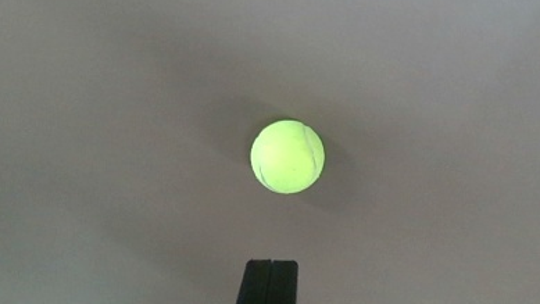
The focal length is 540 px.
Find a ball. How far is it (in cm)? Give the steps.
Pixel: (288, 156)
Opposite edges: (250, 156), (325, 156)
Apparent size = 325 − 250 = 75 px
Physical size ≈ 6.9 cm
Depth = focal length × physical size / apparent size = 540 × 6.9 / 75 = 49.7 cm
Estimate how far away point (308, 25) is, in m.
0.49
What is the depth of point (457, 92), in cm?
49.6
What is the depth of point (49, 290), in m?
0.56
